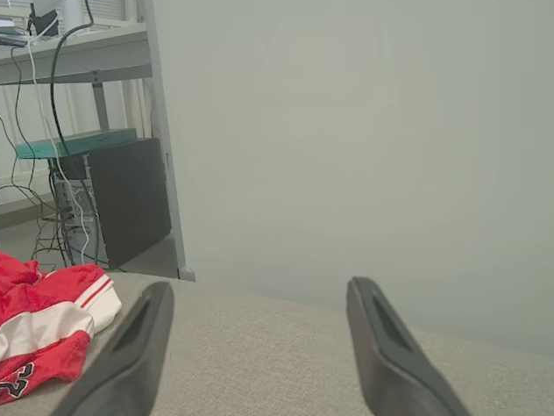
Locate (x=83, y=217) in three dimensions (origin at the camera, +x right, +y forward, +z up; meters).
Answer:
(-0.657, 1.440, -0.032)

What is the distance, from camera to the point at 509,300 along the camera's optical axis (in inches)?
25.14

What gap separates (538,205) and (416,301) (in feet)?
0.74

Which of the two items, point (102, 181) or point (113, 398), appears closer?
point (113, 398)

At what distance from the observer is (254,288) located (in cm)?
86.9

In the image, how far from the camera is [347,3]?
26.10 inches

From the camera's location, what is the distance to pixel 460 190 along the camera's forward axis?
641 millimetres

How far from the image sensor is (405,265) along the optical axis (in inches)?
27.71

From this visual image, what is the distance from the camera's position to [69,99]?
2326 mm

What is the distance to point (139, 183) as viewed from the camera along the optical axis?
1.71 metres

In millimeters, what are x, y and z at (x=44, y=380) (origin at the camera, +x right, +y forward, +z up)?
(-195, 337, -143)

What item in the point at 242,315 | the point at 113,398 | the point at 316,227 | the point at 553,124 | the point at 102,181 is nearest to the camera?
the point at 113,398

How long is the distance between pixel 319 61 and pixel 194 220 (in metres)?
0.41

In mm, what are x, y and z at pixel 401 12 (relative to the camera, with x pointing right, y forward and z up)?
(170, 632, 265)

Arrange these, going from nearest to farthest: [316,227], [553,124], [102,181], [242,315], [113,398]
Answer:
[113,398]
[242,315]
[553,124]
[316,227]
[102,181]

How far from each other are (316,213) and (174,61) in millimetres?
392

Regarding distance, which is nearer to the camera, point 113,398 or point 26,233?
point 113,398

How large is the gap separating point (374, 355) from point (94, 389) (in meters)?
0.05

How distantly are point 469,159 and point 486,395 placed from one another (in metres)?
0.38

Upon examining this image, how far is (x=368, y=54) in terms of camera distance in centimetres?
66.5

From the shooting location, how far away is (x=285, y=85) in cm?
73.7

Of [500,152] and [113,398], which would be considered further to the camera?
[500,152]

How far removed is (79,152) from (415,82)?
42.24 inches
